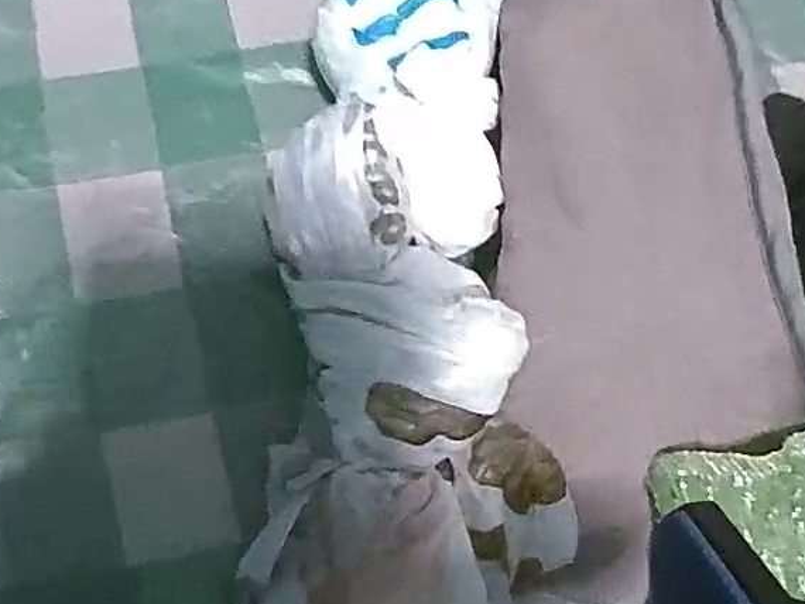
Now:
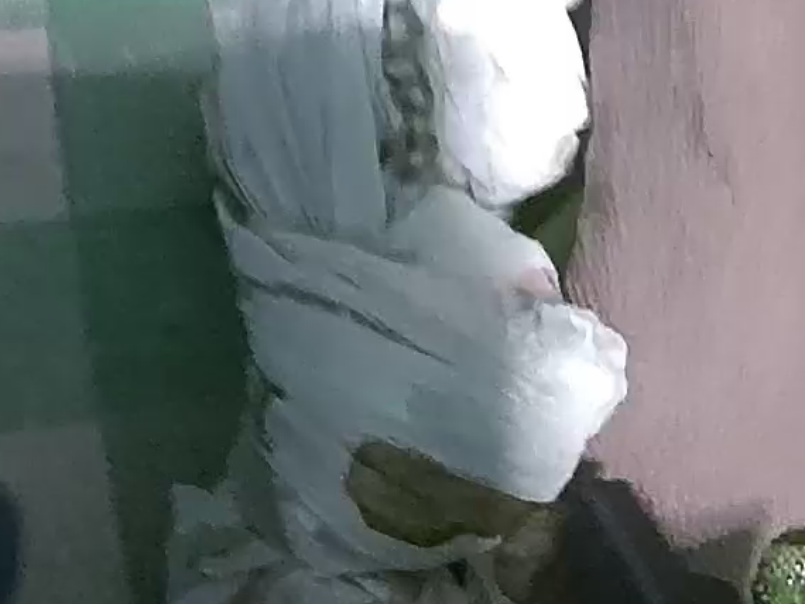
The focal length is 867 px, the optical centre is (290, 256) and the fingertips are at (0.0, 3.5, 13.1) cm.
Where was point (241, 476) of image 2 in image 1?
[308, 426]
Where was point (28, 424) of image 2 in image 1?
[168, 415]
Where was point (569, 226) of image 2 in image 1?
[494, 260]
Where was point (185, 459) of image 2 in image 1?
[273, 430]
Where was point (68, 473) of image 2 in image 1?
[193, 445]
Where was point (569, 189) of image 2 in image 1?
[495, 240]
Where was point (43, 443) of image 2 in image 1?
[177, 427]
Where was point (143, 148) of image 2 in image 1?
[230, 240]
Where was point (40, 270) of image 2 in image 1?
[170, 319]
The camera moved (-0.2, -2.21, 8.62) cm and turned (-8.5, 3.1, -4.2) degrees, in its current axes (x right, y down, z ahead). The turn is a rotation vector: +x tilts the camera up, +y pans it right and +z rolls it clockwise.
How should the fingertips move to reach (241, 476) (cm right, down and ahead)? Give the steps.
Same point in image 1: (308, 426)
Lens distortion: small
With the camera's turn undone = (308, 426) rotated by (8.5, -3.1, 4.2) degrees = (254, 295)
Shift in y = 295 - 476 = -181 px
Pixels from centre = 295 - 256 = 39 px
Depth = (focal length * move down - pixels from centre * move ahead) / shift = (867 * (-2.21) - 39 * 8.62) / (-181) = (-1916.07 - 336.18) / (-181) = -2252.25 / (-181) = 12.4 cm
Right of the camera = (x - centre x) * depth / focal length = (241 - 290) * 12.4 / 867 = -0.7 cm
Down from the camera = (y - centre y) * depth / focal length = (476 - 256) * 12.4 / 867 = 3.1 cm
From the fingertips = (right, down, depth) - fingertips = (-0.7, 3.1, 12.4) - (0.0, 3.5, 13.1) = (-0.7, -0.4, -0.7) cm
Between the fingers? yes
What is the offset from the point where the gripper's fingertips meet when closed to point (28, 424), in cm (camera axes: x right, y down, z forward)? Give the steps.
Same point in image 1: (168, 415)
Lens distortion: small
With the camera's turn undone = (168, 415) rotated by (8.5, -3.1, 4.2) degrees = (115, 275)
Shift in y = 275 - 424 = -149 px
Pixels from centre = 275 - 256 = 19 px
Depth = (focal length * move down - pixels from centre * move ahead) / shift = (867 * (-2.21) - 19 * 8.62) / (-149) = (-1916.07 - 163.78) / (-149) = -2079.85 / (-149) = 14.0 cm
Right of the camera ~ -4.4 cm
Down from the camera ~ 2.8 cm
From the fingertips = (right, down, depth) - fingertips = (-4.4, 2.8, 14.0) - (0.0, 3.5, 13.1) = (-4.4, -0.7, 0.9) cm
Between the fingers? maybe
